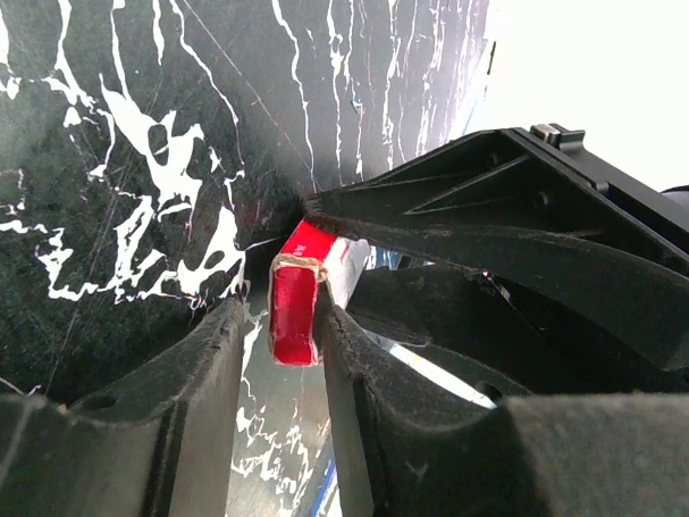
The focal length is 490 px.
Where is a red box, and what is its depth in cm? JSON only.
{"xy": [319, 258], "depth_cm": 15.3}
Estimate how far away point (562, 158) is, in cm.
16.0
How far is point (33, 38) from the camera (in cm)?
7.4
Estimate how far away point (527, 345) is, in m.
0.174
